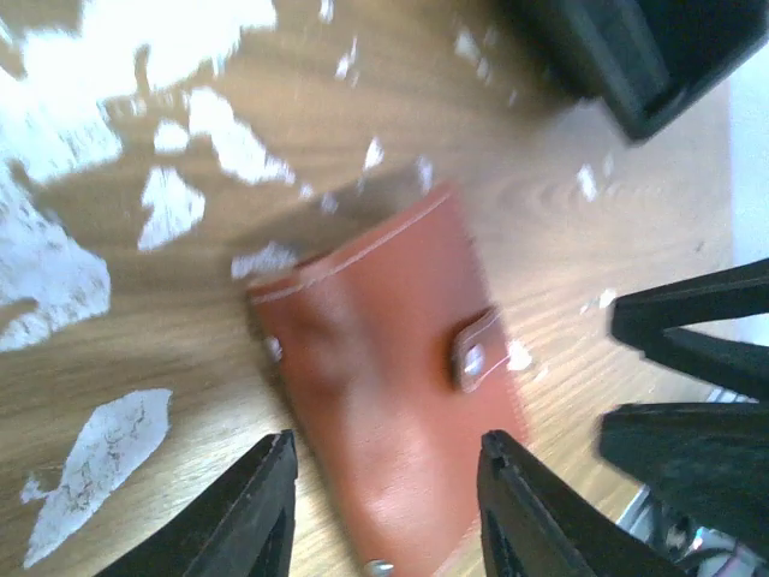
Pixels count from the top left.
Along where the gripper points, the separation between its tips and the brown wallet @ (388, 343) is 3.8 cm.
